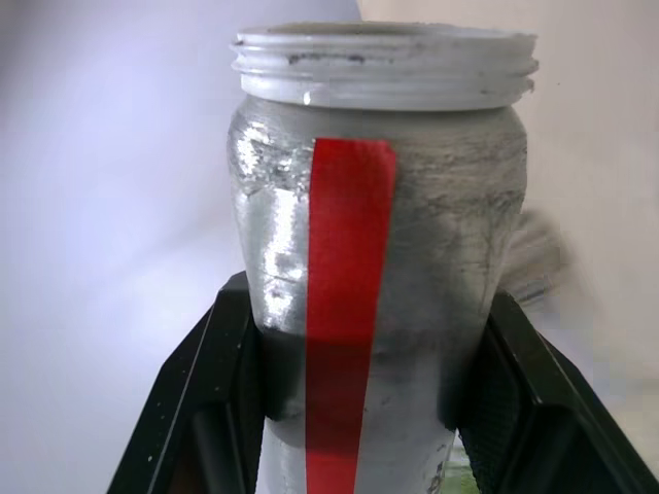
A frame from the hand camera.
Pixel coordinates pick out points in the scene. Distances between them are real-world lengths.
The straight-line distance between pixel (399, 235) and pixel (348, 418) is 3.4 cm.
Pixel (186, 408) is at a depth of 5.6 cm.
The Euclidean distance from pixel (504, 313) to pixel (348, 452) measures 3.7 cm.
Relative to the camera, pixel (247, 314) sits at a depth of 7.0 cm.
